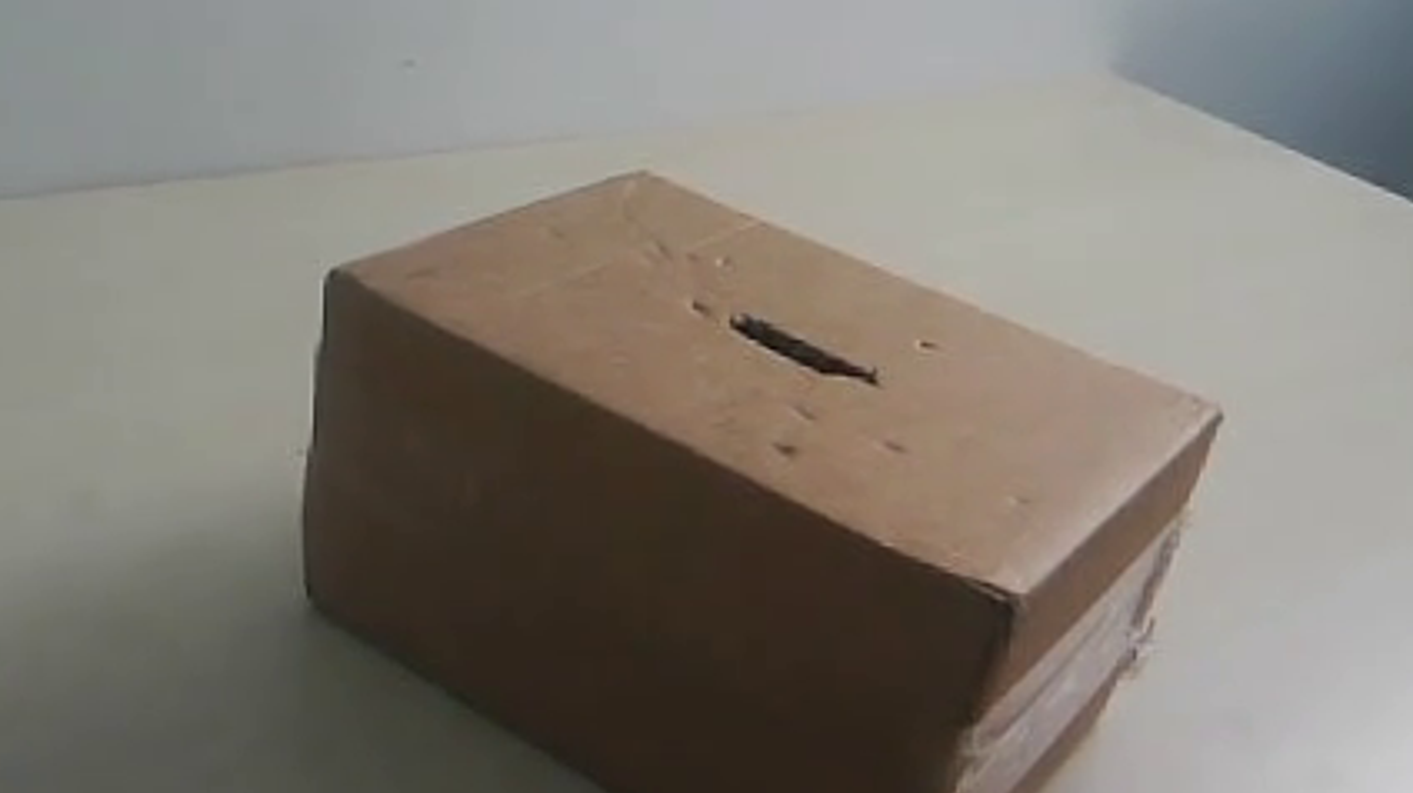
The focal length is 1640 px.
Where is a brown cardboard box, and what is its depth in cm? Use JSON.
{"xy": [761, 528], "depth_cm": 35.8}
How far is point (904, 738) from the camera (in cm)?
35.6
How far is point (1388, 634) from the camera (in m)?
0.549
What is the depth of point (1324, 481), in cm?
63.8
